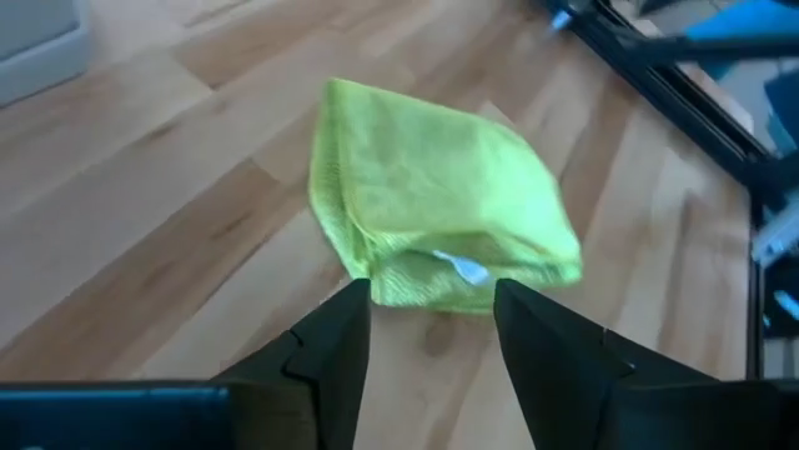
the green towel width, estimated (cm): 19
